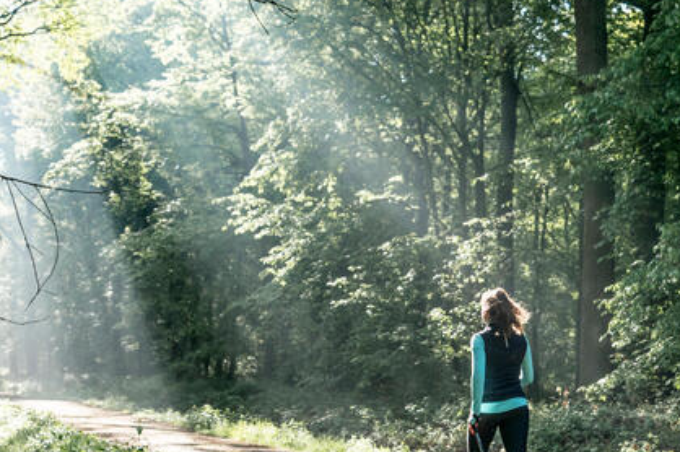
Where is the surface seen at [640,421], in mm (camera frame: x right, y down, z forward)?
(4970, 3265, 13758)

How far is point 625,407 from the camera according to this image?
1486 cm

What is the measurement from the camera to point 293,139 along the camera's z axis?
24.1 meters

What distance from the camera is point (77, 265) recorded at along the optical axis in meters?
44.7

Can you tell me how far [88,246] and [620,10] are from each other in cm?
3183

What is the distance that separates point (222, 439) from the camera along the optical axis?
16.4 m

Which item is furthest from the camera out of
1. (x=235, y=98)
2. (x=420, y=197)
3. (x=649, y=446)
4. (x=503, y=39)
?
(x=235, y=98)

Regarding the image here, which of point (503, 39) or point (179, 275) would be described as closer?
point (503, 39)

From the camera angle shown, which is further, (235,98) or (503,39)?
(235,98)

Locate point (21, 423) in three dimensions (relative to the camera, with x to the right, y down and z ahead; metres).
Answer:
(-6.11, 3.79, 15.32)

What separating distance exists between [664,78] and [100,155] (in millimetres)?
23066

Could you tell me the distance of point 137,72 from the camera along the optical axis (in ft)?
144

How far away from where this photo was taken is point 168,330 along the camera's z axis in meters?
34.0

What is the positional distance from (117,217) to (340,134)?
1818 centimetres

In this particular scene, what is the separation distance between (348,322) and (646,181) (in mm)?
10980

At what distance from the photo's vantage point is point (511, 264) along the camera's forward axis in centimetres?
1973

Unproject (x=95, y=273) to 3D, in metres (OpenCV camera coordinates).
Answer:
(-13.27, 2.60, 43.89)

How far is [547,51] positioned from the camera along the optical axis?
2122 centimetres

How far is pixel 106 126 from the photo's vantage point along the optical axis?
105 ft

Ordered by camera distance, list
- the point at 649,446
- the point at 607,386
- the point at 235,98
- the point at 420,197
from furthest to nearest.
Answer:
the point at 235,98, the point at 420,197, the point at 607,386, the point at 649,446

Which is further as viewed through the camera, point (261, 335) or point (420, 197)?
point (261, 335)

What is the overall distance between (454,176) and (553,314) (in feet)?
17.8

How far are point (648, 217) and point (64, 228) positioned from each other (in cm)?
3389
